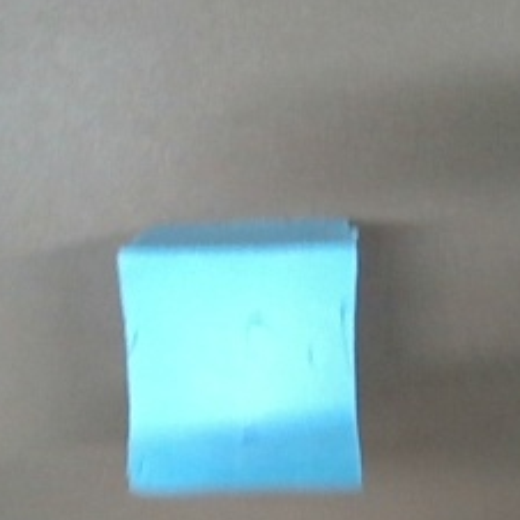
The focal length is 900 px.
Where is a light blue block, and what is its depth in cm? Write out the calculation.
Pixel: (238, 309)
Endpoints: (127, 360), (353, 353)
Size in pixels = √((353 - 127)² + (360 - 353)²) = 226 px
Physical size ≈ 5.5 cm
Depth = focal length × physical size / size in pixels = 900 × 5.5 / 226 = 21.9 cm
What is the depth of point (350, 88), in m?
0.256
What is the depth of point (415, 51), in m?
0.253
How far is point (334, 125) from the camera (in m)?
0.259
